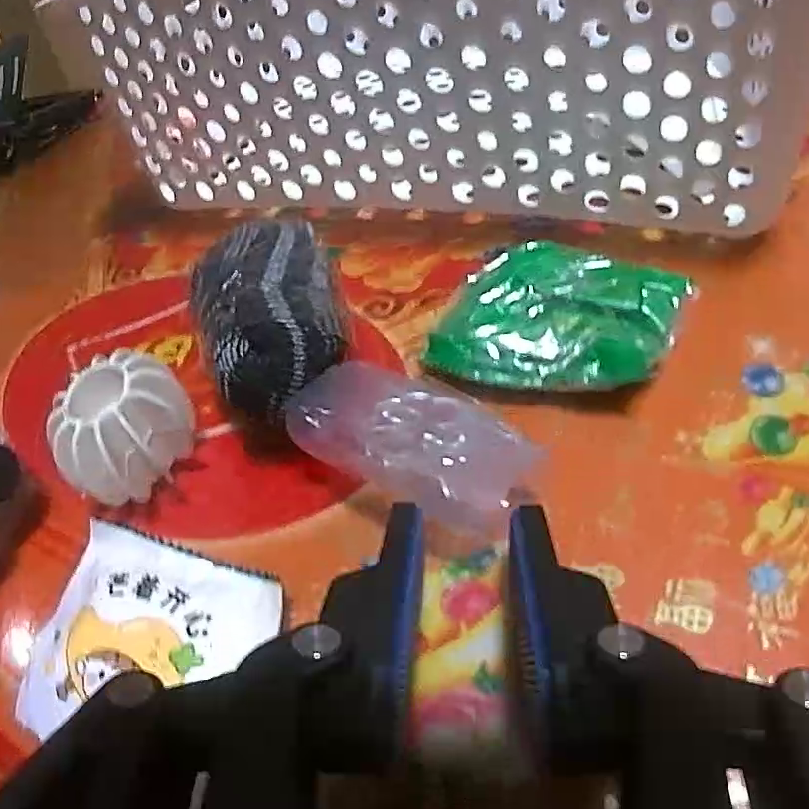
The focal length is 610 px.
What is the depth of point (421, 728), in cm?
11.2
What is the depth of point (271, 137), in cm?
20.2
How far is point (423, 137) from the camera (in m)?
0.192
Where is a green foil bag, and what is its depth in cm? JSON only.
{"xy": [562, 328], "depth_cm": 16.6}
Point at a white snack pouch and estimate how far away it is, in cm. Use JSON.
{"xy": [144, 641], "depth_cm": 11.7}
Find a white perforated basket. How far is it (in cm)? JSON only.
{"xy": [452, 80], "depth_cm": 17.0}
